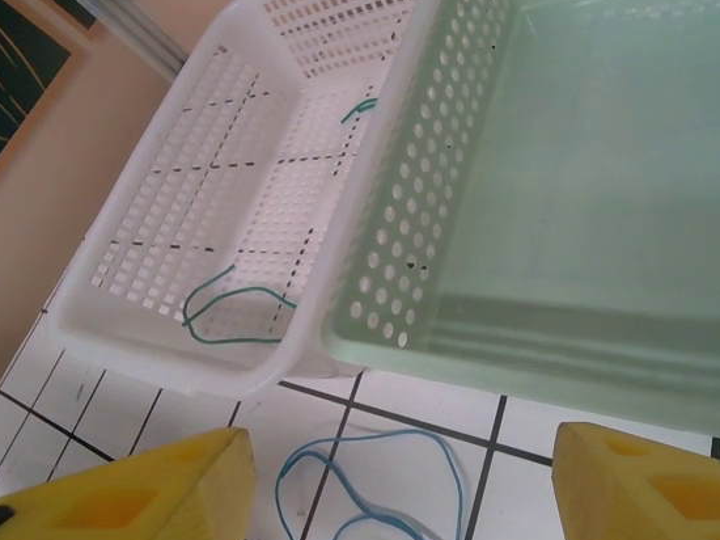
**To reach the teal basket at (579, 235), which way would the white basket at (232, 180) need to slide across the image, right or left?**
right

**If the gripper moves 900 millimetres forward, will its fingertips undershoot the white basket at (232, 180)? Reply YES or NO.**
NO

**If the robot picked up the white basket at (232, 180) and set it down at the teal basket at (579, 235), would the object move farther from the camera or closer to the camera?**
closer

